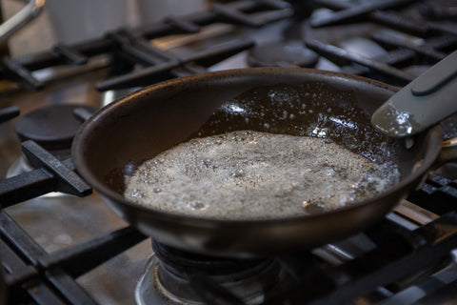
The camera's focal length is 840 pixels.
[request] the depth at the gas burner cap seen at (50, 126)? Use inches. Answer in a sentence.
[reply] In this image, the depth of the gas burner cap seen at (50, 126) is roughly 29.4 inches.
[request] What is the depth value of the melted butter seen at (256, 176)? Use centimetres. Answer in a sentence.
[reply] From the viewpoint of this photo, the melted butter seen at (256, 176) is 60.4 centimetres away.
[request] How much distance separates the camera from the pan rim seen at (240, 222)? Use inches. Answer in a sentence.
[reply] In this image, the depth of the pan rim seen at (240, 222) is roughly 19.2 inches.
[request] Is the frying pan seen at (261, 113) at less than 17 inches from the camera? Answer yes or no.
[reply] No.
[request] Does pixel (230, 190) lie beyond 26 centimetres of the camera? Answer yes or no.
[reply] Yes.
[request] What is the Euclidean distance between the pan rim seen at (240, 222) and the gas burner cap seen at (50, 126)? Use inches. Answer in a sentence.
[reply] Between the pan rim seen at (240, 222) and the gas burner cap seen at (50, 126), the distance is 12.4 inches.
